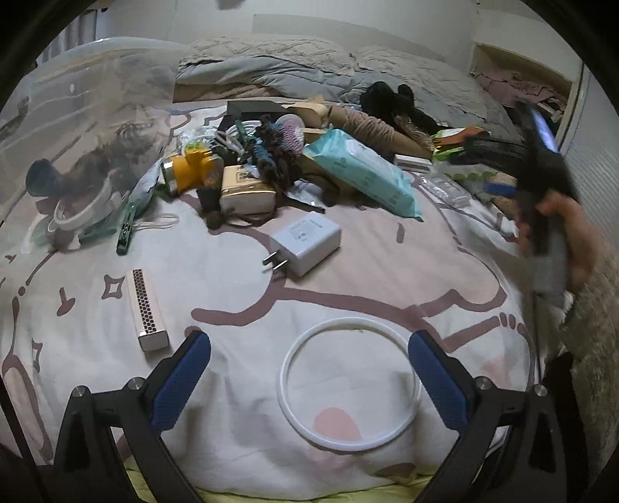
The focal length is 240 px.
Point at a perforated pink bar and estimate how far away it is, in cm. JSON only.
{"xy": [147, 310], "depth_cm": 11.6}
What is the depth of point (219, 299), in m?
0.154
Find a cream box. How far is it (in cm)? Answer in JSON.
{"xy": [248, 190], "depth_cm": 20.9}
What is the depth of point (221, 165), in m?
0.243
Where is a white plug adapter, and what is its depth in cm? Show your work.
Position in the image: (306, 242)
Endpoints: (273, 266), (331, 221)
Size in the image = sqrt((331 - 273)^2 + (266 - 221)^2) = 73 px
Physical size ≈ 5.7 cm
Depth = focal length * physical size / size in the image = 240 * 5.7 / 73 = 18.7 cm
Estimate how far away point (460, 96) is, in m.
0.704
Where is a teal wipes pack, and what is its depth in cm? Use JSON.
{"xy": [360, 170], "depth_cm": 22.6}
